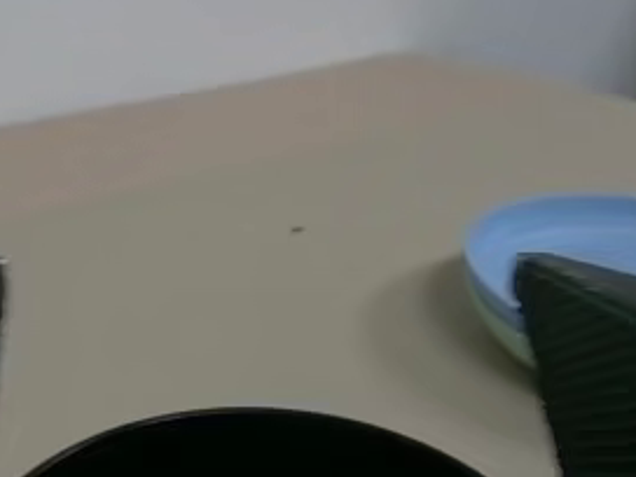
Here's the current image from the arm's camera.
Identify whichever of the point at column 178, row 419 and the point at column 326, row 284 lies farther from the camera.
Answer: The point at column 326, row 284
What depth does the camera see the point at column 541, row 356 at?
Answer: 10.3 cm
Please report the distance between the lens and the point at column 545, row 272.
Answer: 10.2 cm
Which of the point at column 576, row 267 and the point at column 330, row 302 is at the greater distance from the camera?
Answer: The point at column 330, row 302
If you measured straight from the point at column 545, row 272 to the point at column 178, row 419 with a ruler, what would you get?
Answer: 9.9 cm
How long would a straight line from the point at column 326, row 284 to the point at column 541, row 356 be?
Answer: 37.2 cm
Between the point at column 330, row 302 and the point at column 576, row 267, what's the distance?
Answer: 35.9 cm
